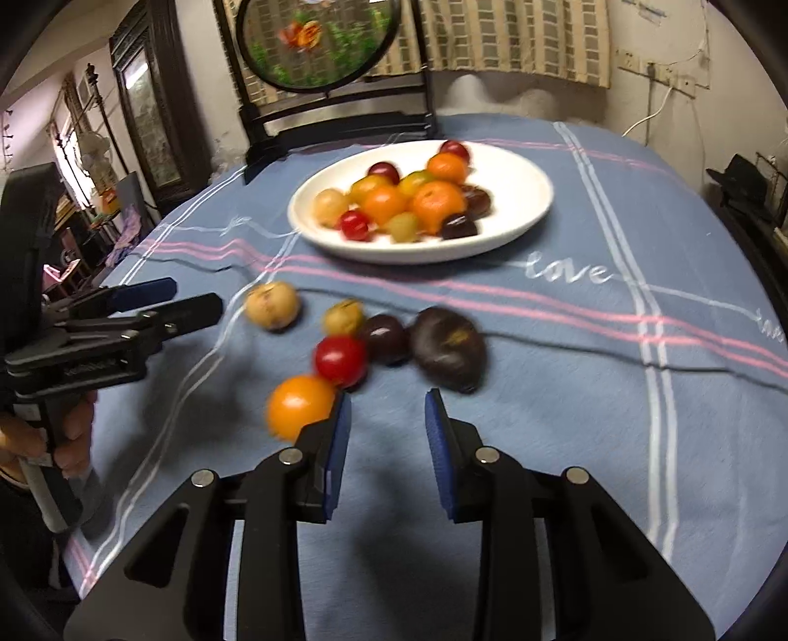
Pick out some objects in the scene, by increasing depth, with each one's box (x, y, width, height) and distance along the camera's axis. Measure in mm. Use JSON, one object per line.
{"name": "orange fruit", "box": [266, 375, 69, 67], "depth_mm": 139}
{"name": "red round fruit", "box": [314, 335, 53, 53], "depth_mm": 158}
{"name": "small yellow-green fruit", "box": [322, 299, 43, 37], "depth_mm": 180}
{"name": "small yellow-green fruit", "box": [245, 281, 56, 50], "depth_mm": 194}
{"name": "small yellow-green fruit", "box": [385, 212, 35, 31], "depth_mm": 214}
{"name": "orange fruit", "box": [411, 180, 56, 55], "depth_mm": 220}
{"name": "red round fruit", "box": [339, 210, 31, 31], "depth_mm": 232}
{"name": "orange fruit", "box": [361, 184, 47, 43], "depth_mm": 233}
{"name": "pale yellow round fruit", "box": [312, 188, 39, 40], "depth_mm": 252}
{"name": "white oval plate", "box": [288, 140, 266, 124], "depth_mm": 257}
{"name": "orange fruit", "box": [349, 175, 43, 30], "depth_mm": 260}
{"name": "orange fruit", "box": [426, 152, 42, 32], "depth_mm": 264}
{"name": "red round fruit", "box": [367, 162, 33, 23], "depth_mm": 279}
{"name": "red round fruit", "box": [439, 140, 31, 25], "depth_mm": 295}

